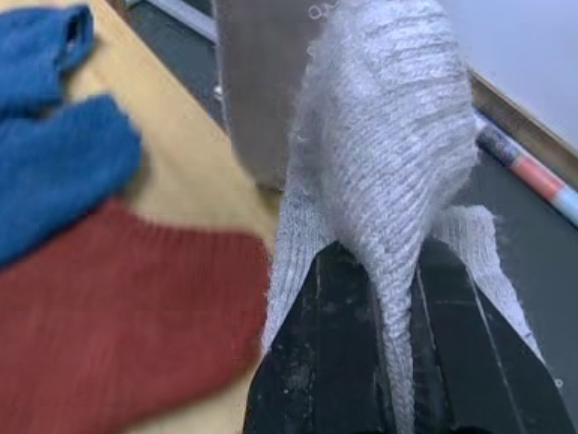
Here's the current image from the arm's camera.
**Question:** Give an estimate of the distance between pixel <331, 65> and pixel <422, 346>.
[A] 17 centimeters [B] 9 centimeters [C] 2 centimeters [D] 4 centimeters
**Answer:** D

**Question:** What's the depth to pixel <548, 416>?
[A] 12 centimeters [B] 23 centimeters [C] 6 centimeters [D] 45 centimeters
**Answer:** C

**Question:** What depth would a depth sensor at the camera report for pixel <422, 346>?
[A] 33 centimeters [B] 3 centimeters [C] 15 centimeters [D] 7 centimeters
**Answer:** D

